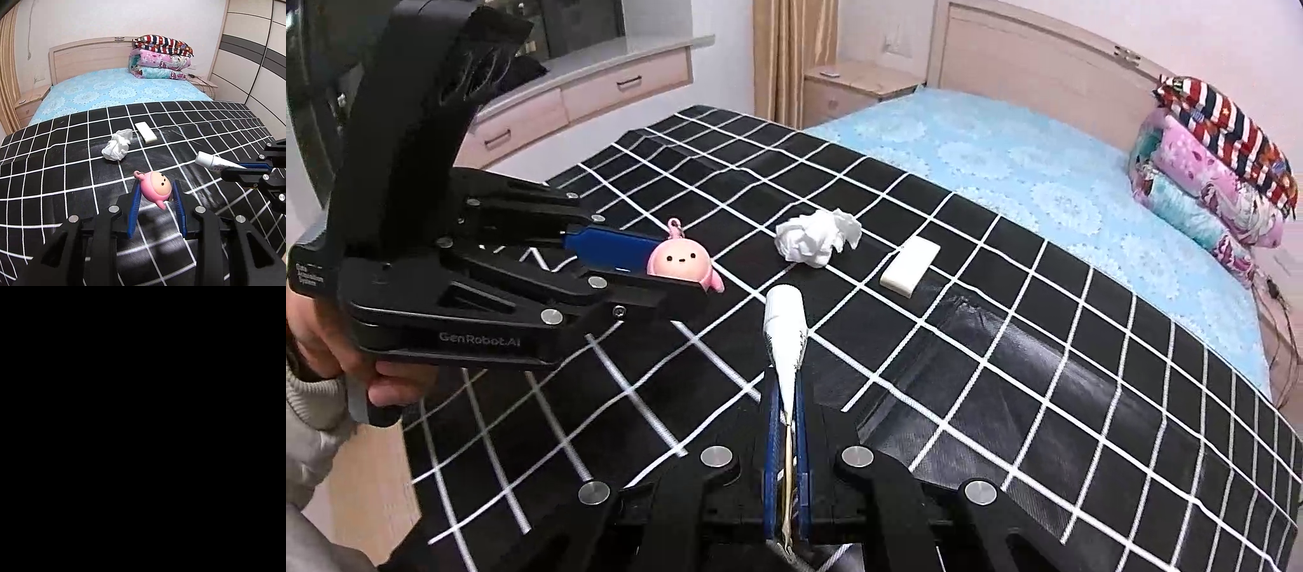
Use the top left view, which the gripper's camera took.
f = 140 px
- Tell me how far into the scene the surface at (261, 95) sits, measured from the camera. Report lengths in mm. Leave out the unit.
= 1165
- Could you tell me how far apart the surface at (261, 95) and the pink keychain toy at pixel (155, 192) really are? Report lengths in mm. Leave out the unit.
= 1959
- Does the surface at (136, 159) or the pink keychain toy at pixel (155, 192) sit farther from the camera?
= surface at (136, 159)
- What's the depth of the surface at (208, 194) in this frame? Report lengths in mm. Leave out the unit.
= 188
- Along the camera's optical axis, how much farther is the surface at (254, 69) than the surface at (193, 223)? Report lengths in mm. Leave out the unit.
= 1059
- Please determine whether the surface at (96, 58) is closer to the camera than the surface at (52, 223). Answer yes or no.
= no
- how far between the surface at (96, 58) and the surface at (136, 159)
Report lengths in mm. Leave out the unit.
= 1712
